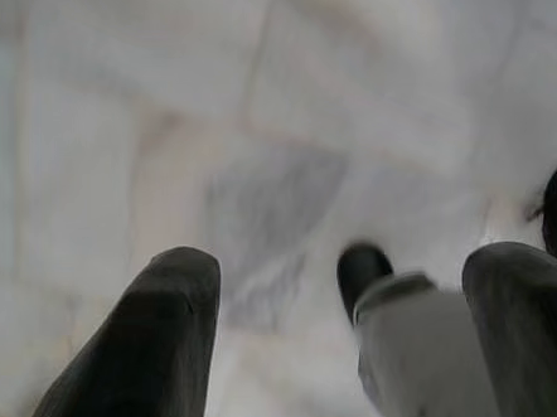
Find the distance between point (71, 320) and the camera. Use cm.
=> approx. 66.7 cm
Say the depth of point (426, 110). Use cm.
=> approx. 59.1 cm
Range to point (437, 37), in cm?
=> approx. 57.9 cm
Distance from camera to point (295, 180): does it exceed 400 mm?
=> yes
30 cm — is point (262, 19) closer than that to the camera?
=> no
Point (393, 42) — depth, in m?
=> approx. 0.584 m
